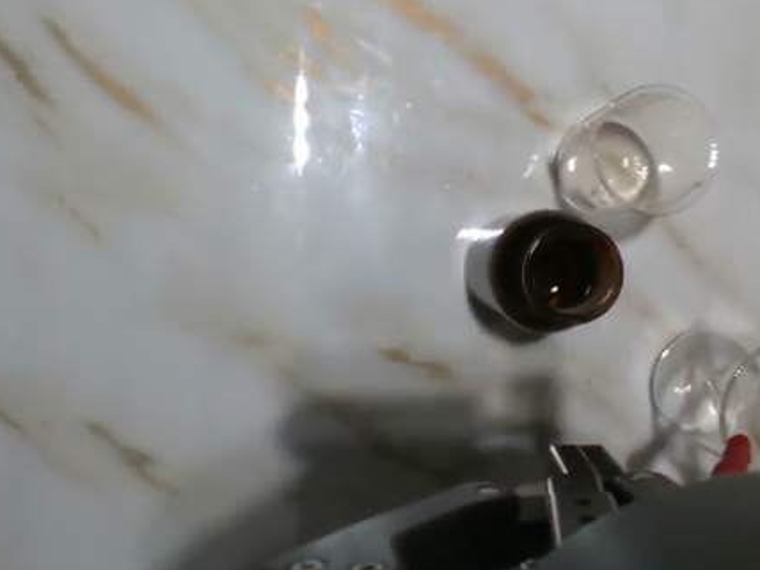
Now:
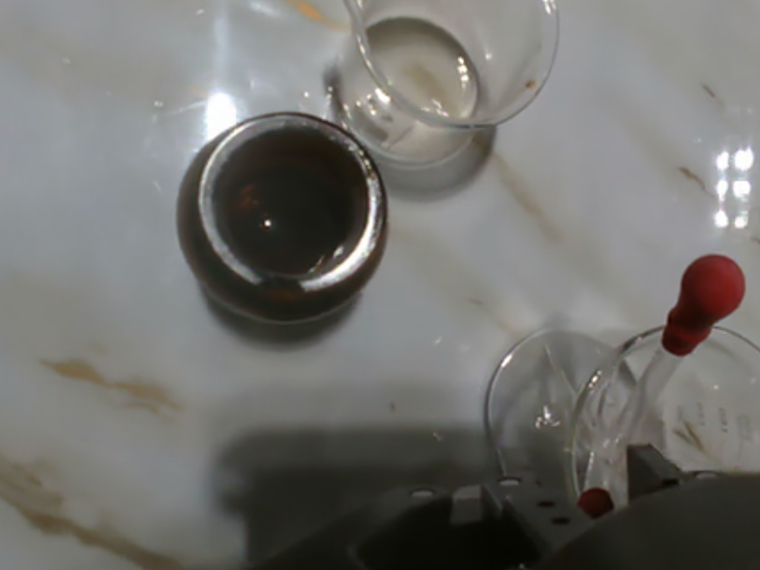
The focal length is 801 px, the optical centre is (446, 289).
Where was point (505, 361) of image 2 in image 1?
[664, 353]
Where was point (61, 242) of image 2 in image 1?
[388, 275]
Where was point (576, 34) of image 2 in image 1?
[719, 125]
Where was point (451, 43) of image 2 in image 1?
[633, 136]
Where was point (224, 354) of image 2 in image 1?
[483, 345]
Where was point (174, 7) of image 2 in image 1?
[456, 123]
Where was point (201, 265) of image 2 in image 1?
[511, 303]
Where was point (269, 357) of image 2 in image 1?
[511, 348]
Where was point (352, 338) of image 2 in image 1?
[563, 335]
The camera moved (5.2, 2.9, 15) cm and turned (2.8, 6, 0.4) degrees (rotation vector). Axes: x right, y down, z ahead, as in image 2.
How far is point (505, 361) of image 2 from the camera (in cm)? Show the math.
In image 1: (664, 353)
Lens distortion: small
Without the rotation = (664, 353) rotated by (-2.8, -6, -0.4) degrees = (577, 390)
Shift in x = 577 - 505 = 72 px
Pixels from centre = 577 - 446 = 131 px
Depth = (focal length * move right - pixels from centre * move ahead) / shift = (801 * 5.2 - 131 * 15) / 72 = (4165.2 - 1965) / 72 = 2200.2 / 72 = 30.6 cm
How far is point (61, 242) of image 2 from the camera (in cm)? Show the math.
In image 1: (388, 275)
Lens distortion: small
Without the rotation = (388, 275) rotated by (-2.8, -6, -0.4) degrees = (303, 315)
Shift in x = 303 - 61 = 242 px
Pixels from centre = 303 - 446 = -143 px
Depth = (focal length * move right - pixels from centre * move ahead) / shift = (801 * 5.2 - (-143) * 15) / 242 = (4165.2 - (-2145)) / 242 = 6310.2 / 242 = 26.1 cm
